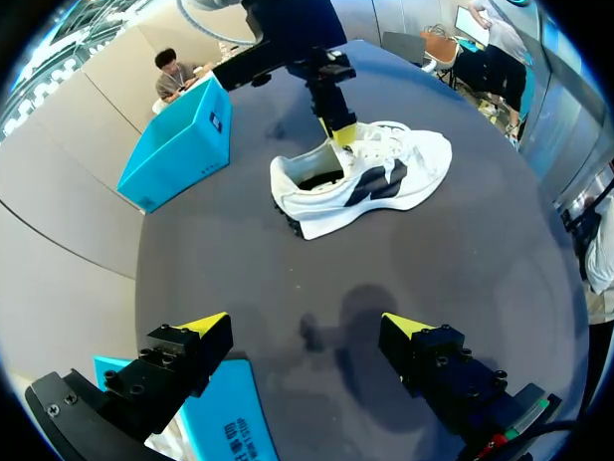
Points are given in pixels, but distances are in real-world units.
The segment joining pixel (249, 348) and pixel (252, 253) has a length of 152 millimeters.
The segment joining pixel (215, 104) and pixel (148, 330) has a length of 598 millimeters.
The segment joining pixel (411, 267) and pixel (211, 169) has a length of 460 millimeters.
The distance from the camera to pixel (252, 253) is 333 millimeters.
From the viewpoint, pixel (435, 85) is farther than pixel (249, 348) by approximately 140 millimeters.
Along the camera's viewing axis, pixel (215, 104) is 470 millimeters out.
